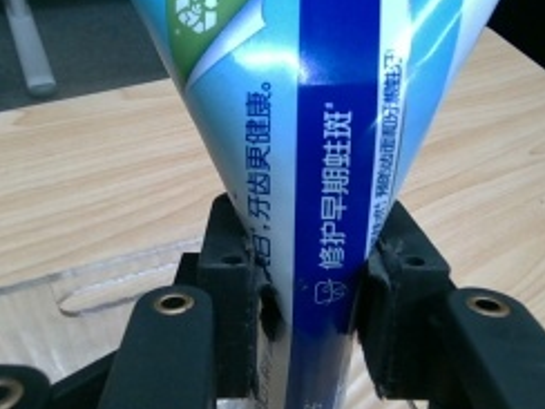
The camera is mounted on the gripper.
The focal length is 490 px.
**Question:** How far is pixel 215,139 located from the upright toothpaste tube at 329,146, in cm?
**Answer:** 1.8 cm

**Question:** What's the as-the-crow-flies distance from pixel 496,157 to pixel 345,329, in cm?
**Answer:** 33.6 cm

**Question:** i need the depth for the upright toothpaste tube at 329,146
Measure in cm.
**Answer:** 7.4 cm

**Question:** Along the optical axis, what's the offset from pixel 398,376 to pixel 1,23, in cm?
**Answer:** 129.3 cm

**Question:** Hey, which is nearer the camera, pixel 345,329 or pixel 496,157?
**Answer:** Pixel 345,329

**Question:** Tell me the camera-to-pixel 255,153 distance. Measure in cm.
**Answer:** 7.5 cm

